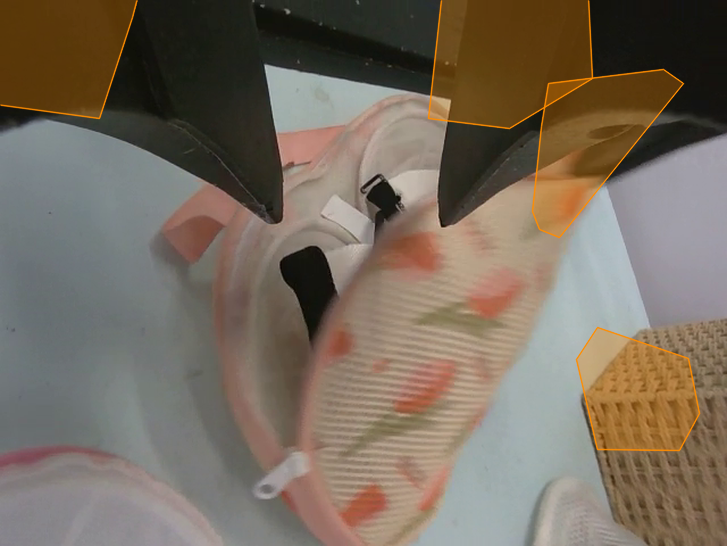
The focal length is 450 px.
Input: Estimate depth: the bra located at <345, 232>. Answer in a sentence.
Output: The bra located at <345, 232> appears at a camera distance of 0.254 metres.
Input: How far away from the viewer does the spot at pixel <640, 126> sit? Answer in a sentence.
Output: The spot at pixel <640, 126> appears at a camera distance of 0.186 metres.
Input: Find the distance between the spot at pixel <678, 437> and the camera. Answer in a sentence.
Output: The depth of the spot at pixel <678, 437> is 0.438 metres.
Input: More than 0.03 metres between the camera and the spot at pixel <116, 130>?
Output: yes
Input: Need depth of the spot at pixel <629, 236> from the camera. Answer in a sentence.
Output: Relative to the camera, the spot at pixel <629, 236> sits at a depth of 0.837 metres.
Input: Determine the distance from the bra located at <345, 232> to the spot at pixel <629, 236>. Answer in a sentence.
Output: Measured in 3D, the distance from the bra located at <345, 232> to the spot at pixel <629, 236> is 0.784 metres.
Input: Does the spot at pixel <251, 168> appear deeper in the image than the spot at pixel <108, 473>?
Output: no
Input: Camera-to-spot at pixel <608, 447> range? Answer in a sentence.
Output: In this image, the depth of the spot at pixel <608, 447> is roughly 0.483 metres.
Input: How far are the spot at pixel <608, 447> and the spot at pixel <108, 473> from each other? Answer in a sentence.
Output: As the crow flies, the spot at pixel <608, 447> to the spot at pixel <108, 473> is 0.506 metres.
